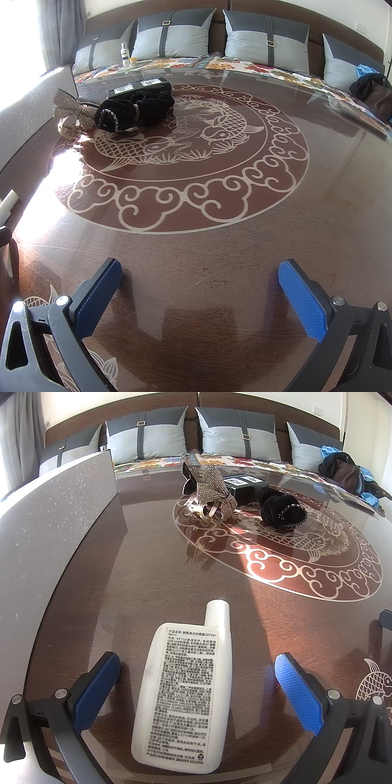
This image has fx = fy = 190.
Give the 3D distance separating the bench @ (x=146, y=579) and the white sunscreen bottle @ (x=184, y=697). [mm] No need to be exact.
Around 108 mm
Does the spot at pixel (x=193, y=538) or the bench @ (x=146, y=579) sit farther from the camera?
The spot at pixel (x=193, y=538)
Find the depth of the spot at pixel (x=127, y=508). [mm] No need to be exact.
Around 268 mm
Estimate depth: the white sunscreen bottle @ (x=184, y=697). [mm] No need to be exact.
Around 84 mm
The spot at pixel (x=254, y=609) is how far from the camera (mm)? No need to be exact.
Around 140 mm
